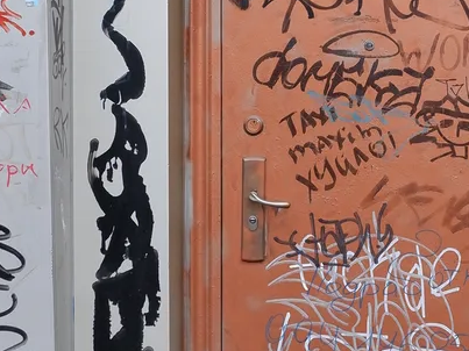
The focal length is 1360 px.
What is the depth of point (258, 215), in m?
3.557
